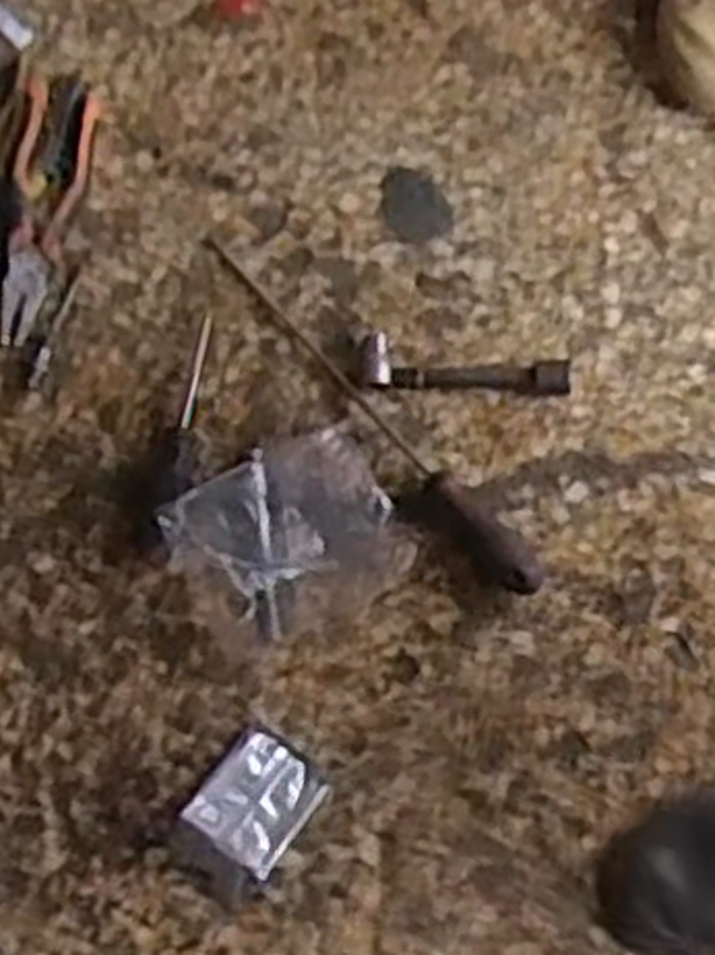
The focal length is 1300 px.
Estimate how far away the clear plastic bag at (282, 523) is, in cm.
89.5
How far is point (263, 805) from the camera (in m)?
0.851
